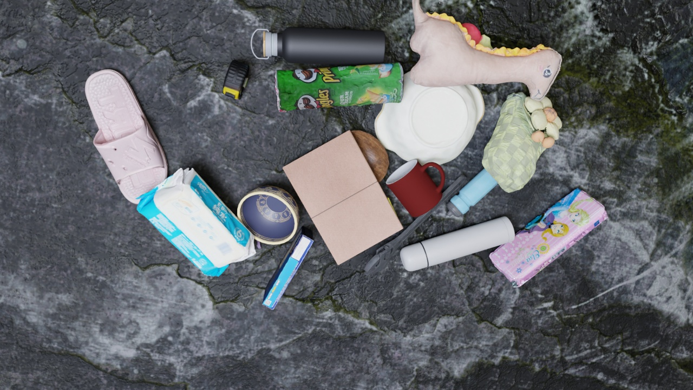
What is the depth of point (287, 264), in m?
0.918
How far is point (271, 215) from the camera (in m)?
0.882
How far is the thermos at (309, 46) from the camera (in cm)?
87.4
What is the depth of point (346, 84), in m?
0.837
